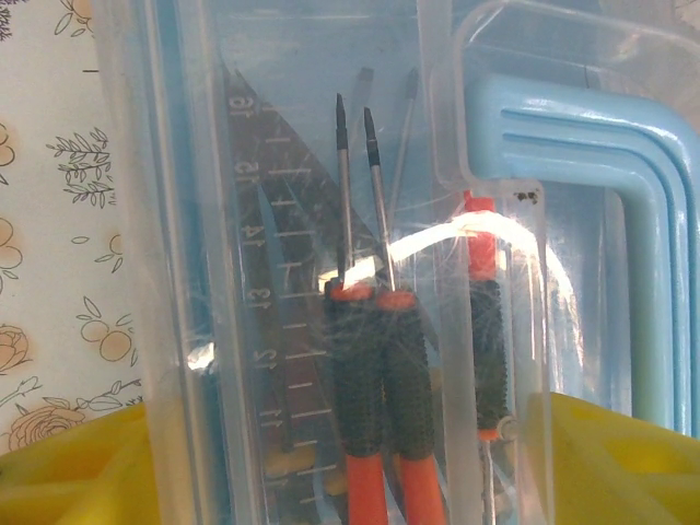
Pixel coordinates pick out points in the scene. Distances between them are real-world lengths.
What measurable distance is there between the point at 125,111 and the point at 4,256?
7.2cm

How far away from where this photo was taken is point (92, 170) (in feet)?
0.558

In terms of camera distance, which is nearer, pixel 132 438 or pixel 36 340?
pixel 132 438

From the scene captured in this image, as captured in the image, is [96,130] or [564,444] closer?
[564,444]

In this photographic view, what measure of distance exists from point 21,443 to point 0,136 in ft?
0.390

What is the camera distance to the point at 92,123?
169 mm

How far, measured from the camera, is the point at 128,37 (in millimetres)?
170

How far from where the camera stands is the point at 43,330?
0.546ft

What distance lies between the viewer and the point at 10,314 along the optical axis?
6.39 inches

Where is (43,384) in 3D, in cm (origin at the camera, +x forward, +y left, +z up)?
(16.7, 12.3, -4.8)

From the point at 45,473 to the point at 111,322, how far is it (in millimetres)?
122

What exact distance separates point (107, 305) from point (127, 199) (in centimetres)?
4.4

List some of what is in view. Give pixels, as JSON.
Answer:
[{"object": "blue carry handle", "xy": [648, 219]}, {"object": "ruler", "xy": [275, 296]}, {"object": "clear lid", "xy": [198, 219]}]

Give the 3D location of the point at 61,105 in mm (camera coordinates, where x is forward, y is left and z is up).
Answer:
(165, 115, 62)

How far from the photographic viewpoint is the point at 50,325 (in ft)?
0.549

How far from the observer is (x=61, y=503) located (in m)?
0.057

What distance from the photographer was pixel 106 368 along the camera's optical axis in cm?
17.5
